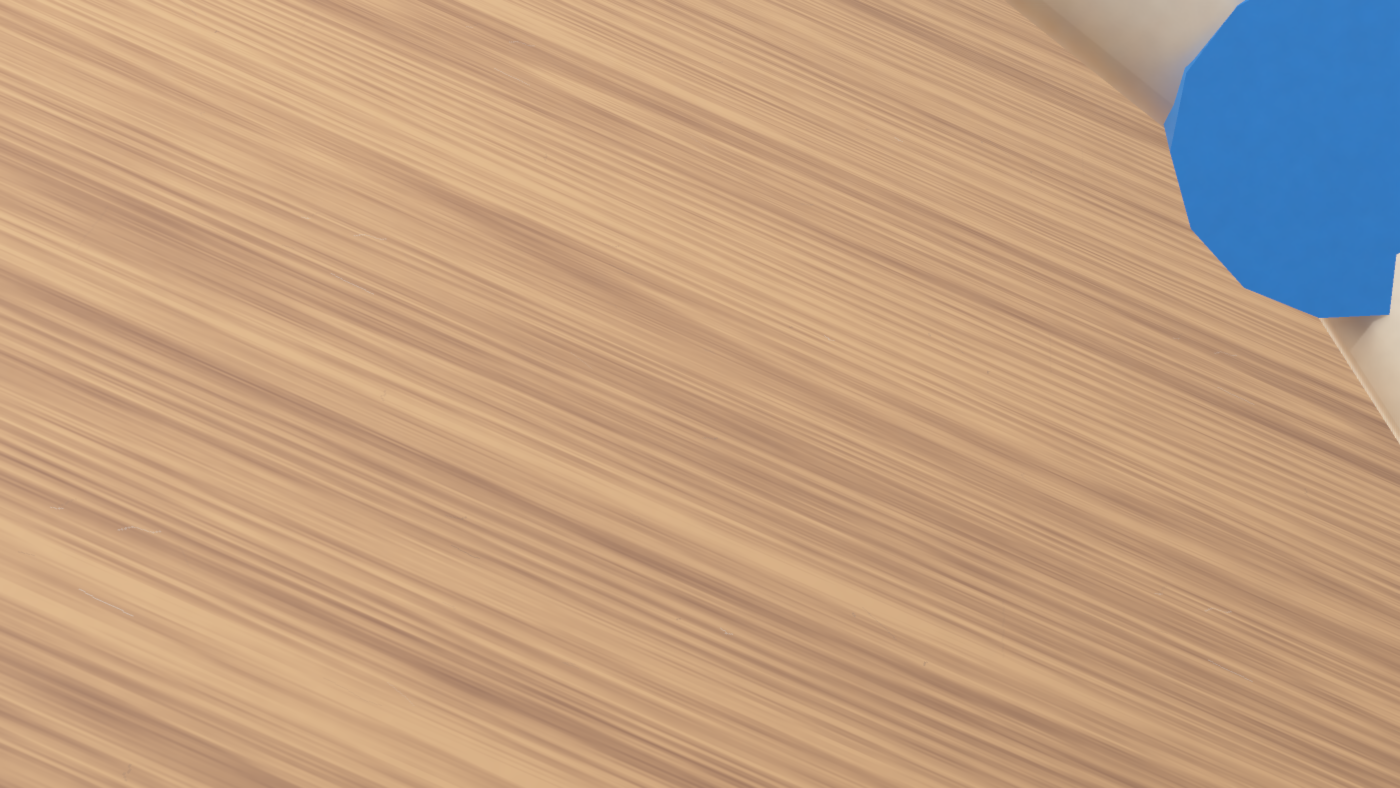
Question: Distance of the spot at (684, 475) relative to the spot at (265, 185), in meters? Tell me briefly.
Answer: It comes to 0.21 metres.

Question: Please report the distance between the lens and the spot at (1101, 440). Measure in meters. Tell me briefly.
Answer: I'd say 1.65 metres.

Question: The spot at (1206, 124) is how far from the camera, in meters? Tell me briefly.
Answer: It's about 0.74 metres away.

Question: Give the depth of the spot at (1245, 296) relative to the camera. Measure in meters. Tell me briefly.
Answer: Looks like 1.93 metres.

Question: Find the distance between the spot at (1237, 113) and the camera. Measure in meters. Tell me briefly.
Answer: About 0.74 metres from the camera.

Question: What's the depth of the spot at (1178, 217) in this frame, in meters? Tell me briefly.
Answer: The camera is 2.02 metres from the spot at (1178, 217).

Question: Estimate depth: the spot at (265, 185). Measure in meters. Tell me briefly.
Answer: Approximately 1.53 metres.

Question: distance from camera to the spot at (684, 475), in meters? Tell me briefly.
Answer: Approximately 1.43 metres.

